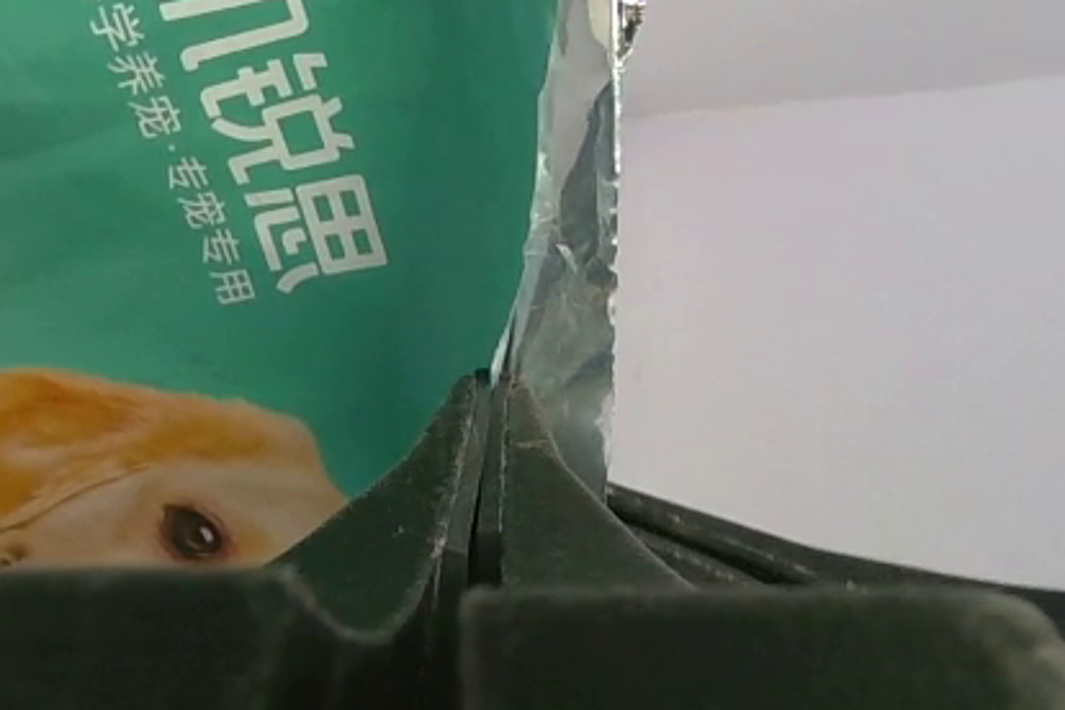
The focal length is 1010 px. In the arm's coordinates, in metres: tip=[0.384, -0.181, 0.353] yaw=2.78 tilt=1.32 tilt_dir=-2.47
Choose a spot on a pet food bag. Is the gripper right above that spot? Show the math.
Pet food bag: pixel (145, 137)
Spot straight below the gripper: (174, 401)
Offset right in the image ≈ -0.023 m
Offset up in the image ≈ 0.041 m
Image right, in the arm's axes = (cos(yaw), sin(yaw)) = (cos(2.78), sin(2.78)) = (-0.935, 0.354)
Image up, in the arm's axes = (-sin(yaw), cos(yaw)) = (-0.354, -0.935)
Move = offset right * image right + offset up * image up = -0.023 * (-0.935, 0.354) + 0.041 * (-0.354, -0.935) = (0.007, -0.046) m
Target = tip + move = (0.384, -0.181) + (0.007, -0.046) = (0.391, -0.227) m
Distance to move = sqrt(0.007^2 + (-0.046)^2) = 0.047 m
Lined up (within 0.02 m)? 0.047 >= 0.02, so no
